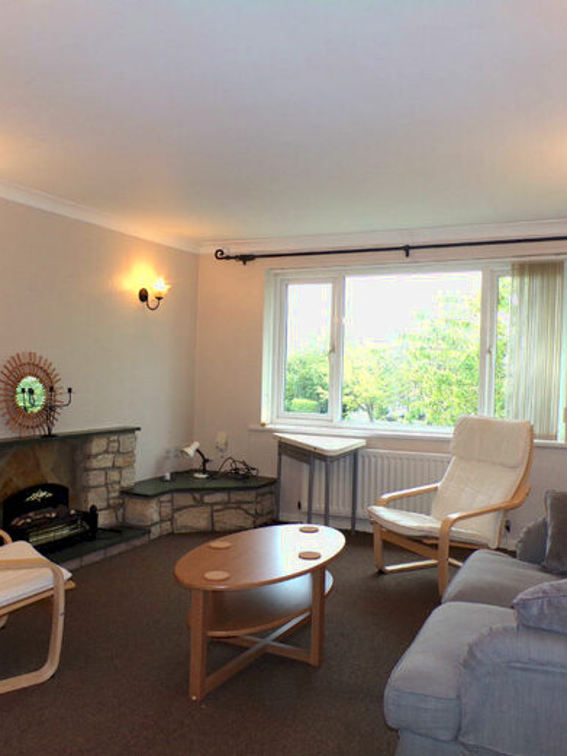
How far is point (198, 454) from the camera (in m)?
5.881
